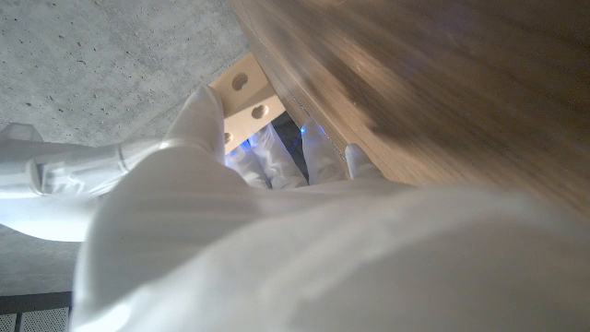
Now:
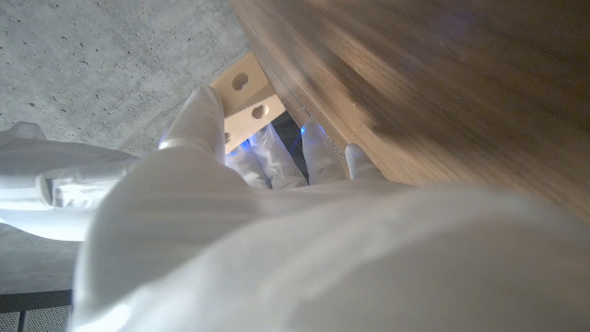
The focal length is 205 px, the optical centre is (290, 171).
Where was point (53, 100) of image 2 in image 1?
[50, 100]
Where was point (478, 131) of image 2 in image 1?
[488, 129]
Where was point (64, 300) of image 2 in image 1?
[61, 301]
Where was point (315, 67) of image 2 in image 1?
[315, 66]
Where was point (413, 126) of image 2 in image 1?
[417, 125]
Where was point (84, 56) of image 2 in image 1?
[81, 56]
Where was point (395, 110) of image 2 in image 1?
[397, 108]
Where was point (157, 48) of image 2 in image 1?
[155, 48]
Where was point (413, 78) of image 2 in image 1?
[418, 75]
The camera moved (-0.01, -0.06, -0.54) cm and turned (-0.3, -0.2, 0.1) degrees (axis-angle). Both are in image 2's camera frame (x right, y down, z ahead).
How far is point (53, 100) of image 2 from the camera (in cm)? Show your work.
Match in image 1: (50, 100)
Lens distortion: small, but non-square pixels can throw off triangulation
Depth ≈ 56.2 cm
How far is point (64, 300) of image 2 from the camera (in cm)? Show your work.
Match in image 1: (61, 301)
Lens distortion: small, but non-square pixels can throw off triangulation
Depth ≈ 106.4 cm
